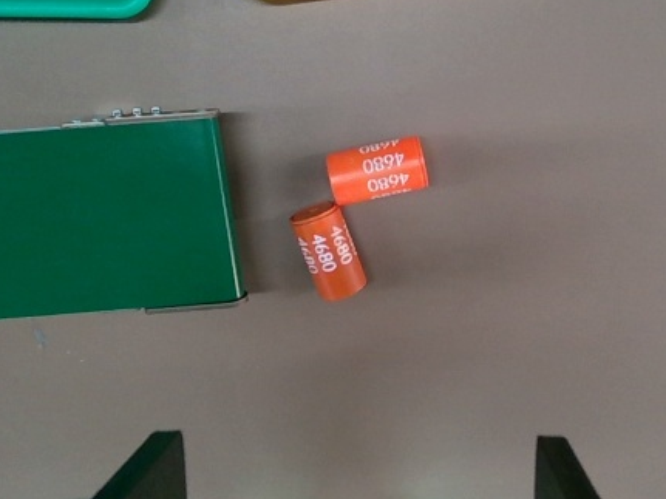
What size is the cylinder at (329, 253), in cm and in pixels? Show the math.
Physical size ≈ 8.6 cm
Edge pixels: (312, 205), (345, 297)
Size in the image = √((345 − 312)² + (297 − 205)²) = 98 px
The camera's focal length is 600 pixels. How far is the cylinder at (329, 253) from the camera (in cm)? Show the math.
Distance = focal length × physical size / size in the image = 600 × 8.6 / 98 = 52.7 cm
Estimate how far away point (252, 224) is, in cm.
54.5
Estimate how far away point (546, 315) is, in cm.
59.1
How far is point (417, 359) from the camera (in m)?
0.598
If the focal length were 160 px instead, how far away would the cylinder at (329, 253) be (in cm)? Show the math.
Distance = focal length × physical size / size in the image = 160 × 8.6 / 98 = 14.0 cm
